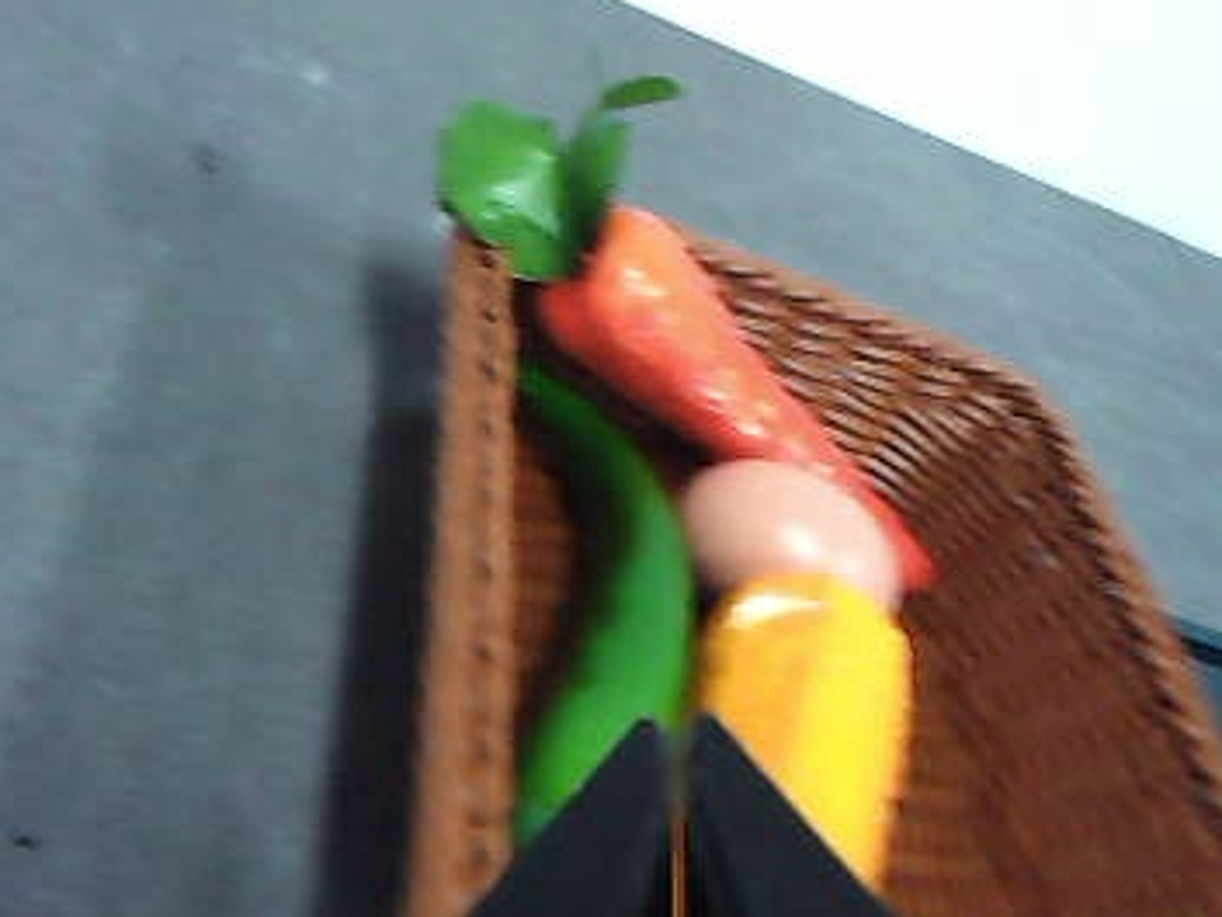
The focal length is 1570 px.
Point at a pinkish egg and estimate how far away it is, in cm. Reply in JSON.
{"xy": [758, 519], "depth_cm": 38.5}
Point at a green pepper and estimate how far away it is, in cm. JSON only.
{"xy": [626, 675], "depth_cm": 32.3}
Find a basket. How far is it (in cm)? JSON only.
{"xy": [1088, 863], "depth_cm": 36.8}
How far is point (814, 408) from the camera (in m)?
0.473
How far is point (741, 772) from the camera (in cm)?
11.0
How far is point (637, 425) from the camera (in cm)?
43.0
